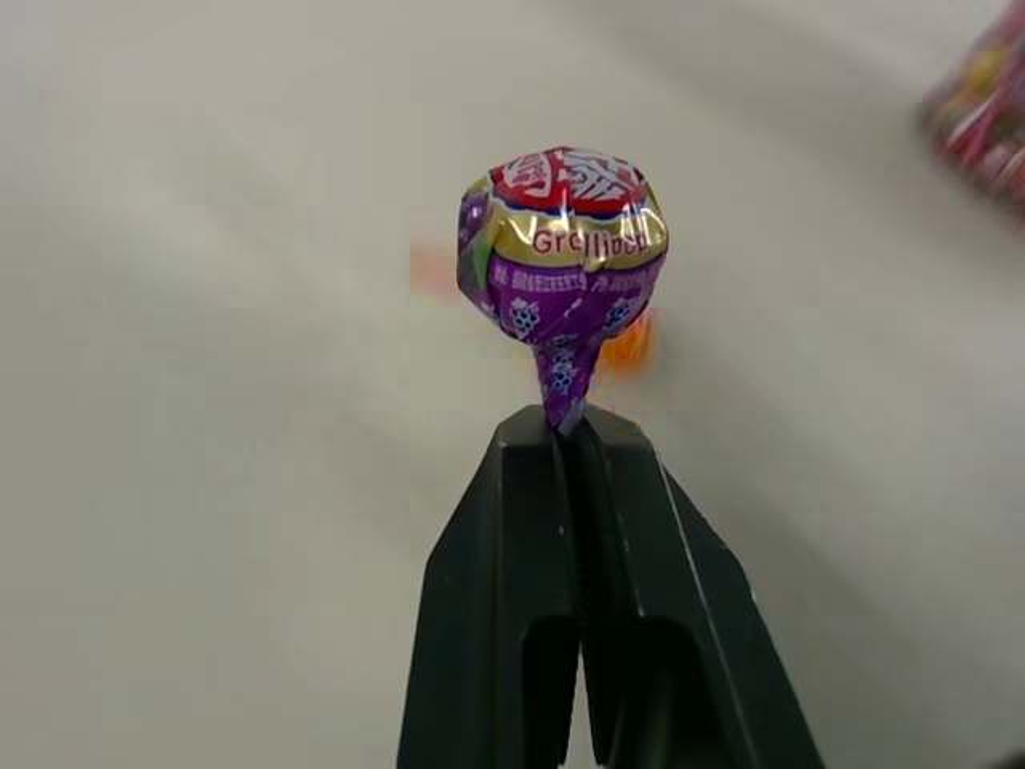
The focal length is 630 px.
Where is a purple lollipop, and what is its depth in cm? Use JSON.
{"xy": [564, 255], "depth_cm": 8.0}
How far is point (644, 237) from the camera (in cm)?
8.4
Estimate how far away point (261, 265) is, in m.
0.17
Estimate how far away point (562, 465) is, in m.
0.08
